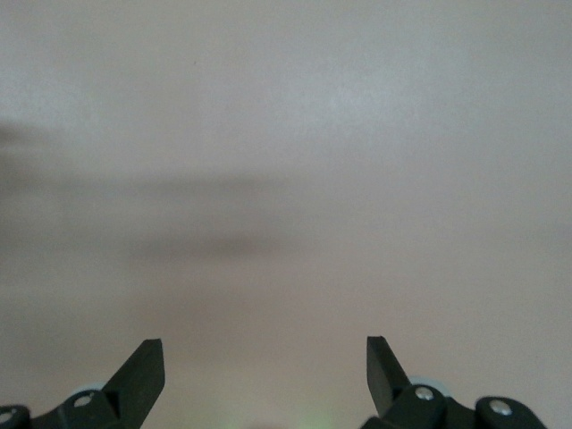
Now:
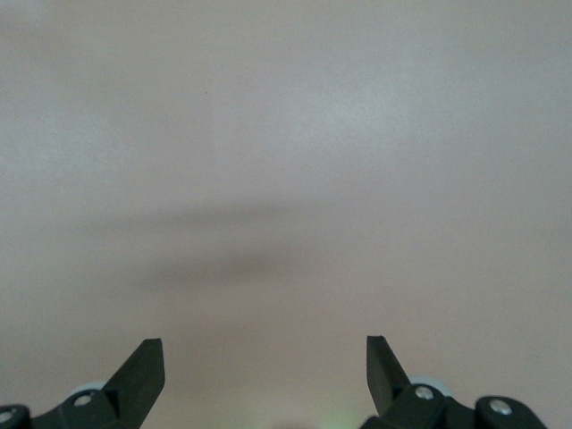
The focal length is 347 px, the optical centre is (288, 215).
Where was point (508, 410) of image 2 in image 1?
on the gripper
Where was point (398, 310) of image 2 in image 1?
[388, 315]
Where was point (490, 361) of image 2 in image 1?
[477, 371]
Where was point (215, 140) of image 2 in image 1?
[203, 119]
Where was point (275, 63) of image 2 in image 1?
[277, 35]
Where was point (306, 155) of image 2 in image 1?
[303, 142]
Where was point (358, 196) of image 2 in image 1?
[357, 192]
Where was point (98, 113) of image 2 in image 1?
[69, 77]
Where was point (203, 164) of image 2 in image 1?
[188, 145]
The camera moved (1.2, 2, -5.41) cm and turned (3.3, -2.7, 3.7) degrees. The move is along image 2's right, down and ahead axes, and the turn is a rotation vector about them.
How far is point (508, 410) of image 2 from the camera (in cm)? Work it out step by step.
In image 1: it moves with the camera, so can't triangulate
Depth by eye: about 9.2 cm
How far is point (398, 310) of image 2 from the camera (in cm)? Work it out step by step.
In image 1: (388, 315)
Lens distortion: small
Corrected for the turn = (388, 315) rotated by (-3.3, 2.7, -3.7) degrees = (415, 331)
Shift in y = 331 - 310 = 21 px
Pixels from centre = 331 - 215 = 116 px
Depth = (focal length * move down - pixels from centre * move ahead) / shift = (347 * 2 - 116 * (-5.41)) / 21 = (694 - (-627.56)) / 21 = 1321.56 / 21 = 62.9 cm
